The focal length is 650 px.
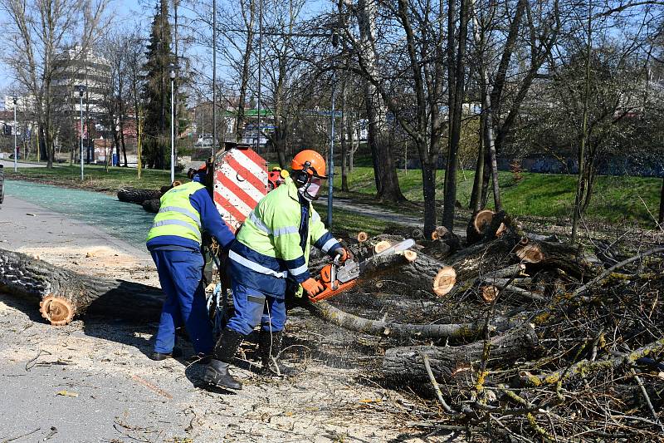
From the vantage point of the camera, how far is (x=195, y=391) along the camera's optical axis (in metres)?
4.74

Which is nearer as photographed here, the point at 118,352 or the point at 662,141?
the point at 118,352

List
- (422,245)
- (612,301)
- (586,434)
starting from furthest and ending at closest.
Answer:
(422,245), (612,301), (586,434)

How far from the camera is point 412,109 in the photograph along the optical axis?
1170 centimetres

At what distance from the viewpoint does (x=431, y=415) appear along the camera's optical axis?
413cm

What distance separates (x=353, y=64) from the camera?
11.4 metres

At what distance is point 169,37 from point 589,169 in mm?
32790

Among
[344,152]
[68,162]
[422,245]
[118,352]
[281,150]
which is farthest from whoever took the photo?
[68,162]

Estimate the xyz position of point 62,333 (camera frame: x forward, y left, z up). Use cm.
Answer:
(596, 247, -103)

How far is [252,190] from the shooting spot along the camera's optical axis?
272 inches

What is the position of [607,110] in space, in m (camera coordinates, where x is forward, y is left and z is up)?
(13.99, -5.94, 2.37)

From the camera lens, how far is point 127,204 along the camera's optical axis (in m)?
21.3

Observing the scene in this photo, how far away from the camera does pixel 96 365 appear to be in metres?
5.15

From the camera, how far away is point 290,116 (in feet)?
57.9

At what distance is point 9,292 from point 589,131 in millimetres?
11308

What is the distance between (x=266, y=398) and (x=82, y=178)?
30113 mm

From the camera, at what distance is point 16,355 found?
5.27 meters

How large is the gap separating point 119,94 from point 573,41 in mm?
38175

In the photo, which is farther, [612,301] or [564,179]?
[564,179]

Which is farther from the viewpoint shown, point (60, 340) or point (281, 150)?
point (281, 150)

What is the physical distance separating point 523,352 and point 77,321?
168 inches

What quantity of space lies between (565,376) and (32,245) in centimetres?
985

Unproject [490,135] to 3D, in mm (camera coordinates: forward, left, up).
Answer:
(16078, -3909, 2113)
